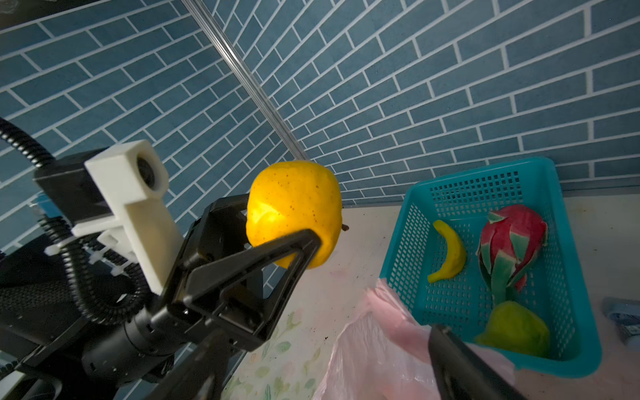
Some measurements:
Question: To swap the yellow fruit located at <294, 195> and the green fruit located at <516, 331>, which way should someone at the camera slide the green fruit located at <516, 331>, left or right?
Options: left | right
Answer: left

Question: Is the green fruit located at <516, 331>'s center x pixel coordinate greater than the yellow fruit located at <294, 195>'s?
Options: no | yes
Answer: yes

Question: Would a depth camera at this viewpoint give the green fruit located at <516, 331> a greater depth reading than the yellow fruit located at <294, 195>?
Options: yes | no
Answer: yes

